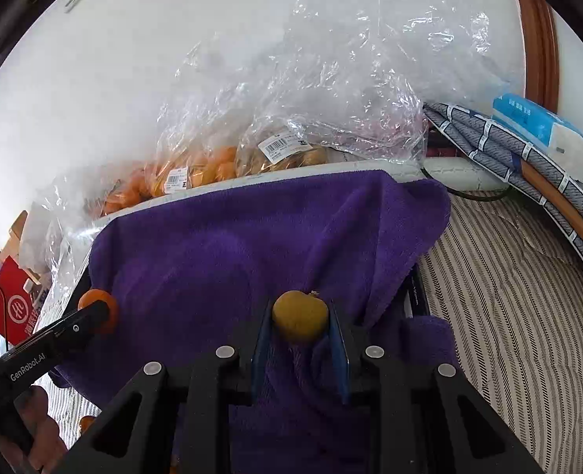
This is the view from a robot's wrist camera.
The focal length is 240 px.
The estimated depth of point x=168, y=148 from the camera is 33.3 cm.
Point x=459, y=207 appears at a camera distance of 18.4 cm.
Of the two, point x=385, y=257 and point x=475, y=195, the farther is point x=475, y=195.
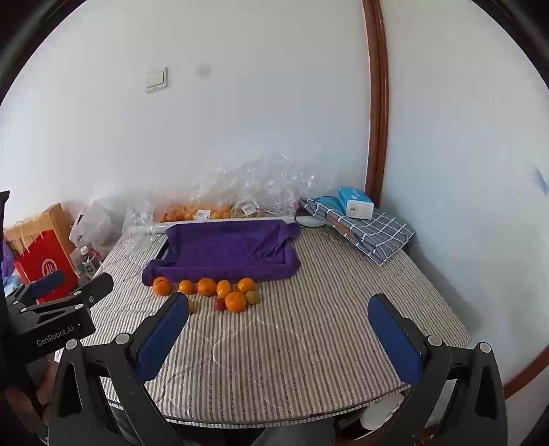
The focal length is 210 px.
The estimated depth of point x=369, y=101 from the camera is 63.5 cm.
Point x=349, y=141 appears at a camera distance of 71.1 cm.
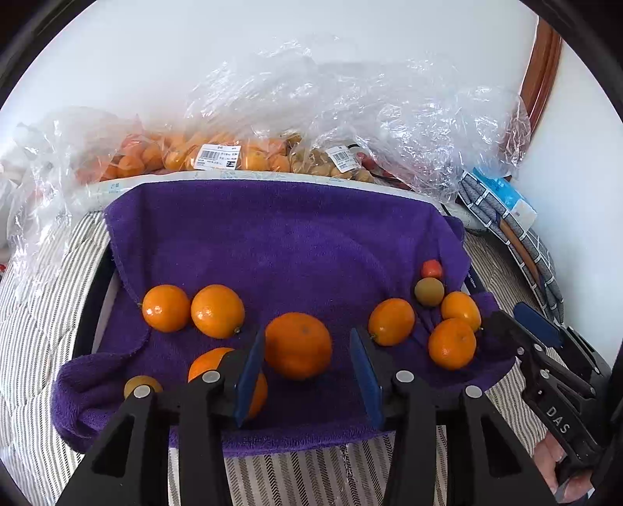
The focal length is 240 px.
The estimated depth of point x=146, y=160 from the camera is 23.8 cm.
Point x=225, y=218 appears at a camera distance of 20.7 cm.
